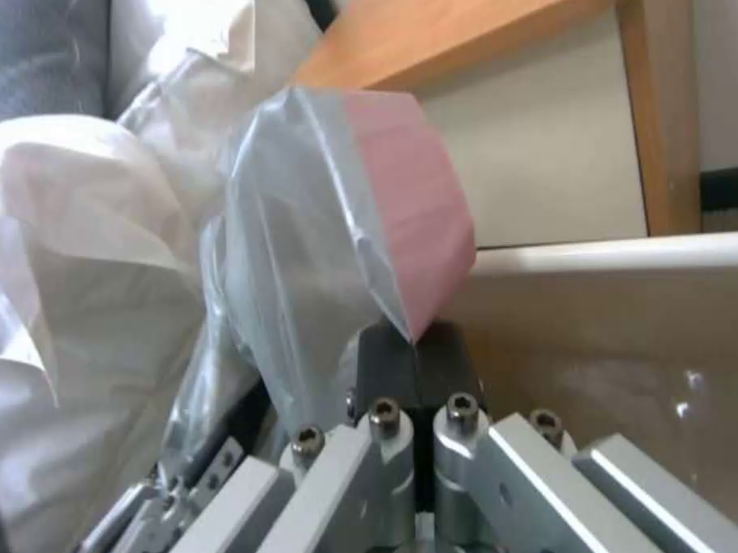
Is the spot at (44, 254) at less than 0.5 metres from the camera? Answer yes or no.
Yes.
Of the two, the spot at (92, 217) and the spot at (140, 10), which is closest to the camera?
spot at (92, 217)
From this vantage point, how far off is the spot at (550, 178) (metres)?
0.309
Is it more than 0.3 metres from the camera to the spot at (62, 61)? Answer yes or no.
Yes.
depth of the spot at (2, 243)
Measure in metres.
0.251
More than 0.9 metres between the camera and the spot at (174, 120)? Answer yes or no.
No.
How far off is the spot at (44, 254) from the spot at (140, 10) (metres)?
0.395
